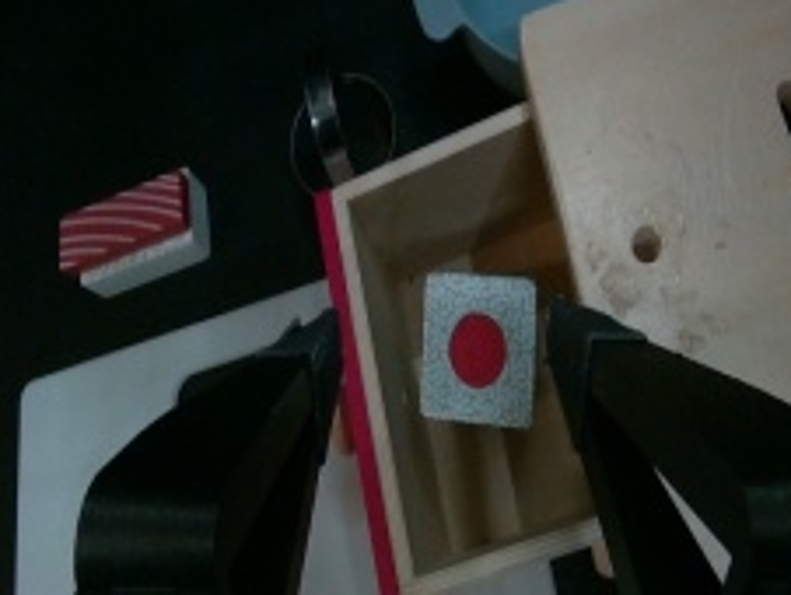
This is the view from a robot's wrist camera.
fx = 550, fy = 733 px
wooden box (x, y): <698, 131>
board position in the image: <78, 432>
sushi (x, y): <477, 344>
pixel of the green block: not in the image
red-and-white toy pixel: <131, 225>
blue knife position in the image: not in view
